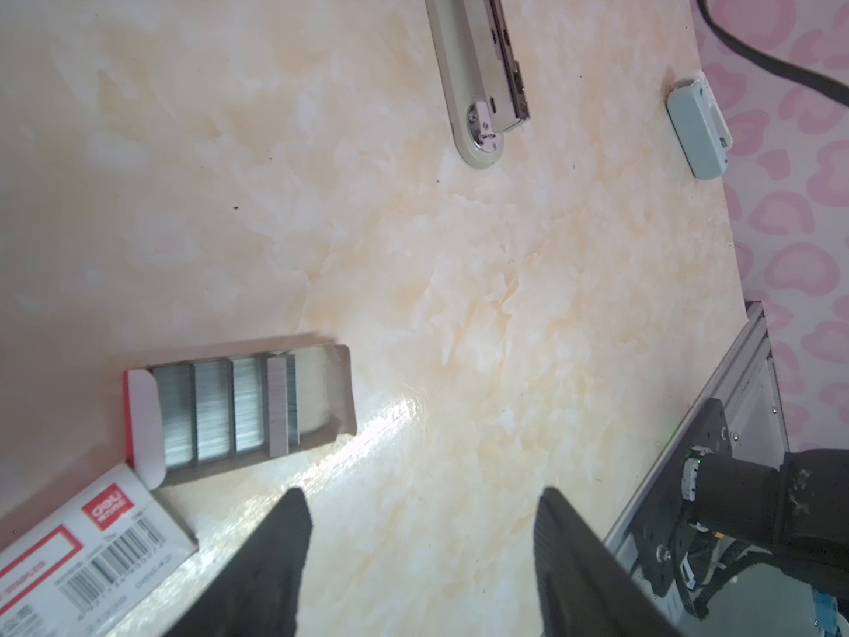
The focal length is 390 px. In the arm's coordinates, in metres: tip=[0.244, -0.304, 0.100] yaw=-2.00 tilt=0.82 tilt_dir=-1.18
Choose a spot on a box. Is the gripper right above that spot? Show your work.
Box: at (82, 567)
Where the gripper would land: (293, 435)
Offset right in the picture ≈ -0.066 m
Offset up in the picture ≈ -0.027 m
Picture right, in the arm's axes = (cos(yaw), sin(yaw)) = (cos(-2.00), sin(-2.00)) = (-0.416, -0.909)
Picture up, in the arm's axes = (-sin(yaw), cos(yaw)) = (0.909, -0.416)
Move = offset right × picture right + offset up × picture up = -0.066 × (-0.416, -0.909) + (-0.027) × (0.909, -0.416) = (0.003, 0.071) m
New position = tip + move = (0.244, -0.304) + (0.003, 0.071) = (0.247, -0.233) m
Distance to move = √(0.003² + 0.071²) = 0.071 m
Lined up (within 0.02 m)? 0.071 ≥ 0.02, so no
